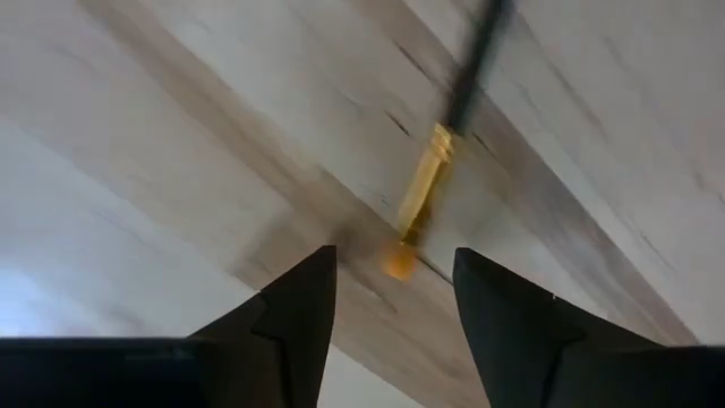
Query: depth from camera for the thin brush at (425, 187)
Measure in inches.
Result: Approximately 4.3 inches
Query: Find the depth of the point at (304, 213). Measure in inches.
Result: Approximately 4.3 inches
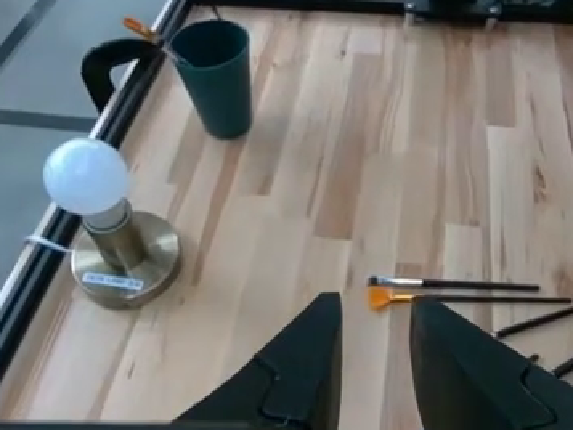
Query: depth from camera for the brushes at (535, 323)
Measure in inches.
Result: Approximately 16.6 inches
Query: Find the depth of the point at (143, 283). Measure in inches.
Result: Approximately 18.5 inches
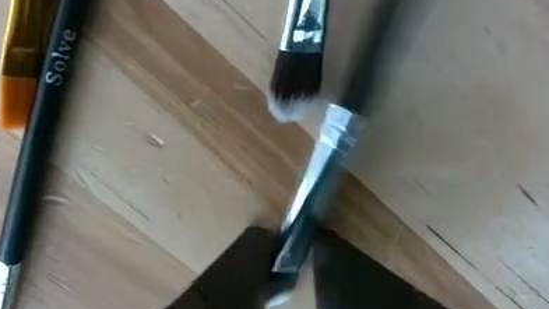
Query: depth from camera for the orange-handled brush at (25, 23)
Measure in inches.
Result: Approximately 3.2 inches
Query: Find the depth of the point at (500, 92). Measure in inches.
Result: Approximately 3.6 inches
